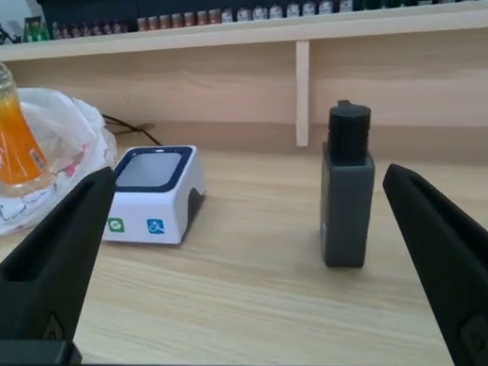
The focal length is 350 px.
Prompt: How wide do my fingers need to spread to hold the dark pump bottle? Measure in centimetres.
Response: 3.8cm

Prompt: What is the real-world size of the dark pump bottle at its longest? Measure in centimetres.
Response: 14.2cm

